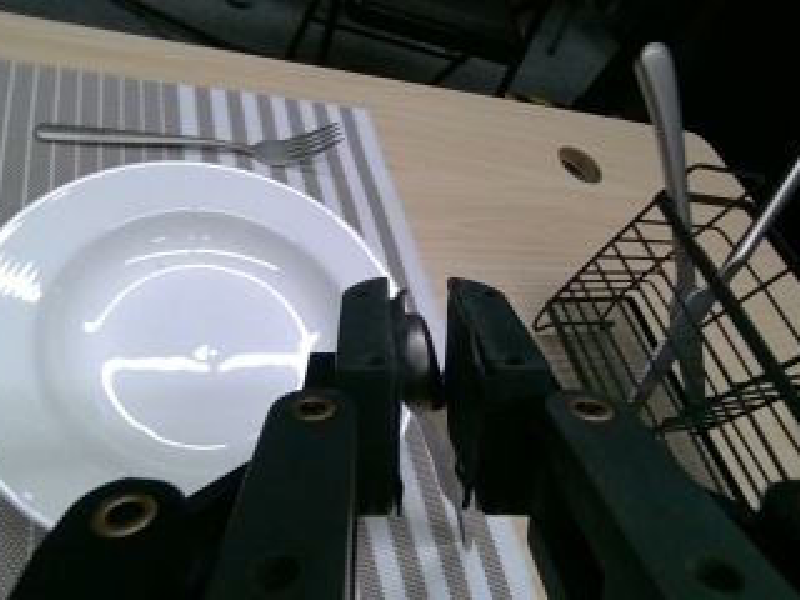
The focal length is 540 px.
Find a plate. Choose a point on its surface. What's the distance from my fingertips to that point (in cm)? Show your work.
Where the fingertips would meet: pixel (421, 336), depth ≈ 11.4 cm
Plate: pixel (148, 298), depth ≈ 28.5 cm
Ahead = object depth − fingertip depth = 28.5 − 11.4 = 17.1 cm
Right of the fingertips ≈ -12.9 cm
Down from the fingertips ≈ -0.8 cm
Total distance = √(ahead² + right² + down²) = √(17.1² + (-12.9)² + (-0.8)²) = 21.4 cm
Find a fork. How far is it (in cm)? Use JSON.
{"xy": [288, 151], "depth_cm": 38.8}
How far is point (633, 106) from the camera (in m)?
1.640
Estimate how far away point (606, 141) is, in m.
0.573
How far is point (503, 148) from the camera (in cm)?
49.5
